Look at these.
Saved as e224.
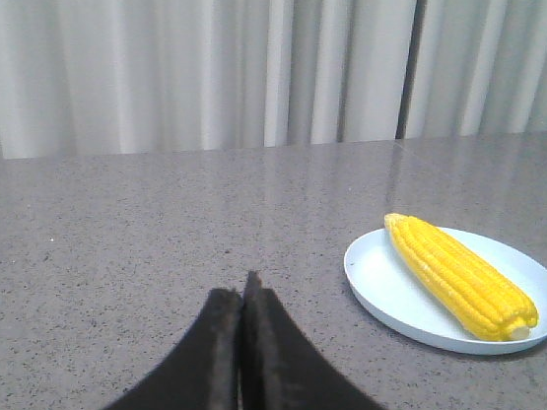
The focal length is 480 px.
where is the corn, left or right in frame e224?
right
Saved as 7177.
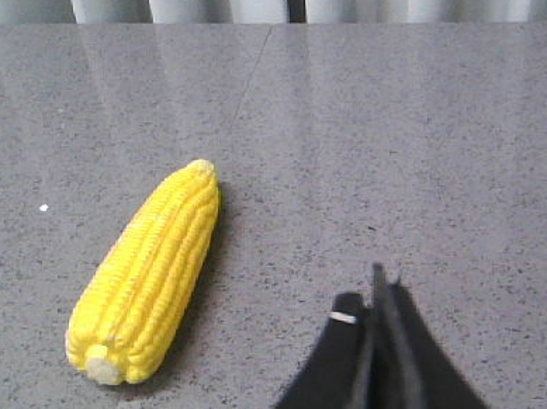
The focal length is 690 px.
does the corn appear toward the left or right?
left
